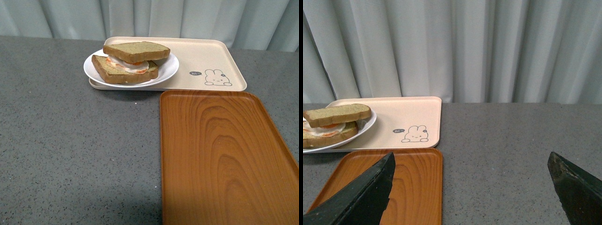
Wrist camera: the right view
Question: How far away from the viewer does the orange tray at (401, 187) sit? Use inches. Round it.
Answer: The estimated depth of the orange tray at (401, 187) from the camera is 14 inches.

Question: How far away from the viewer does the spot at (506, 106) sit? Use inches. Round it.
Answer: The estimated depth of the spot at (506, 106) from the camera is 25 inches.

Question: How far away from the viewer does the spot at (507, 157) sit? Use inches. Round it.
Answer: The estimated depth of the spot at (507, 157) from the camera is 16 inches.

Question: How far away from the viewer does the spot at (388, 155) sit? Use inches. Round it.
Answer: The estimated depth of the spot at (388, 155) from the camera is 4 inches.

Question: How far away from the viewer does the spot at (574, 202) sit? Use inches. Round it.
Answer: The estimated depth of the spot at (574, 202) from the camera is 3 inches.

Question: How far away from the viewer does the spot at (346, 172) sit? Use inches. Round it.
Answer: The estimated depth of the spot at (346, 172) from the camera is 15 inches.

